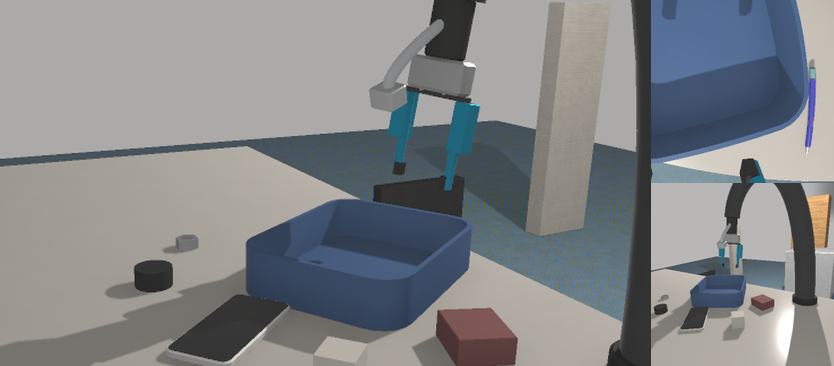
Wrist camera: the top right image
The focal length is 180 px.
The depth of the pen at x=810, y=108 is 25cm.
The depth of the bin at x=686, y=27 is 18cm.
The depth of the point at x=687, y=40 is 18cm.
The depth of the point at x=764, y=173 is 27cm.
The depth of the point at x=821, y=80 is 25cm.
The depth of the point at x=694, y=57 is 19cm.
